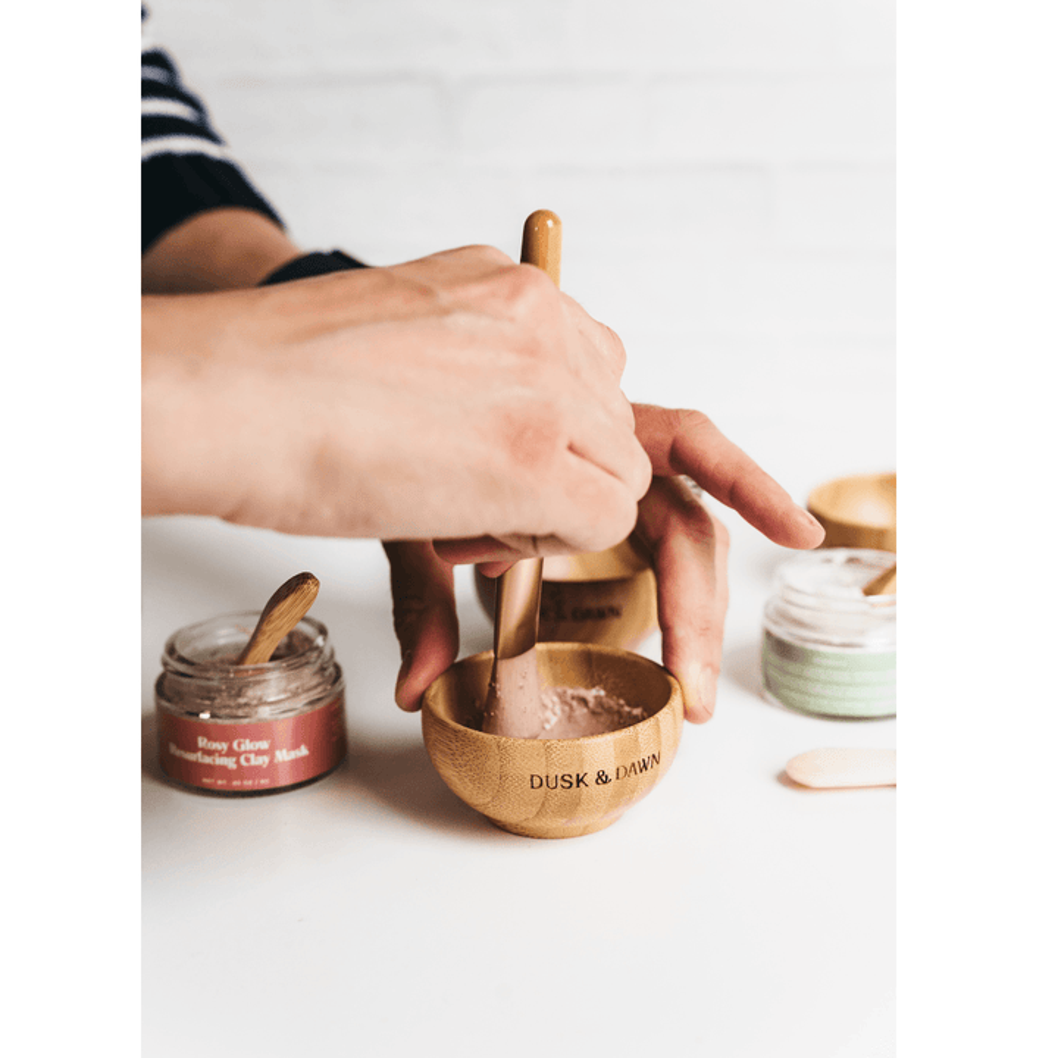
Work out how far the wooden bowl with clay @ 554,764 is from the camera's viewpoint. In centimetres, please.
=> 45.7
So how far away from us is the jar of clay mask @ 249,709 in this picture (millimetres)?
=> 506
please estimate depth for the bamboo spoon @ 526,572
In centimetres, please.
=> 48.5
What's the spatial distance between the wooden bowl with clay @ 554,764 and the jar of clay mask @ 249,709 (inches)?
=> 4.3
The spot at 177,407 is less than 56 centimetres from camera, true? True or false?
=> True
